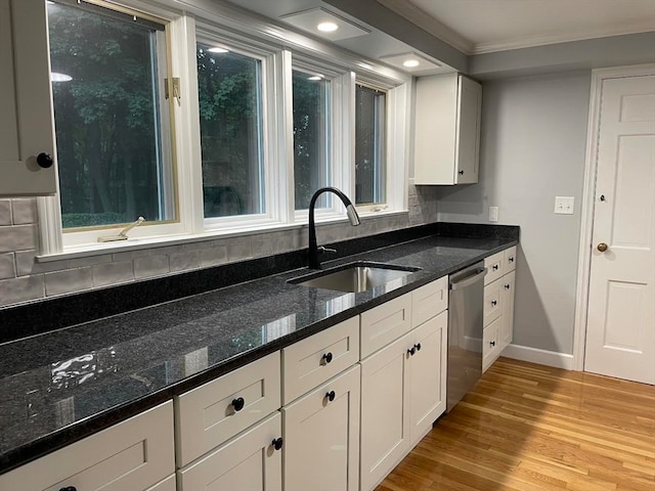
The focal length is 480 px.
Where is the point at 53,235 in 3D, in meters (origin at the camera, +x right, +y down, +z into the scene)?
(-0.85, -0.03, 1.49)

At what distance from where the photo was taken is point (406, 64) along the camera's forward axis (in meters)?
3.06

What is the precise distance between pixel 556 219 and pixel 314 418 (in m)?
2.67

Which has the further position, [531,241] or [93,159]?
[531,241]

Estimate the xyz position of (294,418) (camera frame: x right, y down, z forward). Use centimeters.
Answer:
(-11, 55, 153)

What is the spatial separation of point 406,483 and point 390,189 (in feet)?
6.48

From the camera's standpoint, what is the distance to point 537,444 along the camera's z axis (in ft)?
8.32

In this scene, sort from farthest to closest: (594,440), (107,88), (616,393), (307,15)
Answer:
(616,393) → (594,440) → (307,15) → (107,88)

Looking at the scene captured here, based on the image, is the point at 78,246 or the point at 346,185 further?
the point at 346,185

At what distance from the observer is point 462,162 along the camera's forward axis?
3477mm

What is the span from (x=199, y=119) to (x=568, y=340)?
3041 millimetres

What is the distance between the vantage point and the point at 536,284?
363 centimetres

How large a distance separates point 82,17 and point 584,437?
303 centimetres

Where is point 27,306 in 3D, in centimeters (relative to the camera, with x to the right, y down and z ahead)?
(-88, 18, 141)

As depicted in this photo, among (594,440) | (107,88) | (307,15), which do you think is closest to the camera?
(107,88)

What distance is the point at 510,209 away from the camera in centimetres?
369

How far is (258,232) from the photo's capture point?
2242 millimetres

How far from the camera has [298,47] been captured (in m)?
2.41

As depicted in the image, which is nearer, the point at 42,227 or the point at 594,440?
the point at 42,227

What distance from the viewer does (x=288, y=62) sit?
2387 mm

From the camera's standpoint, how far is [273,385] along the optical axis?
1.44 meters

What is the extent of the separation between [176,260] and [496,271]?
7.40ft

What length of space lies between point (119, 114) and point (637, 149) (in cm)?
314
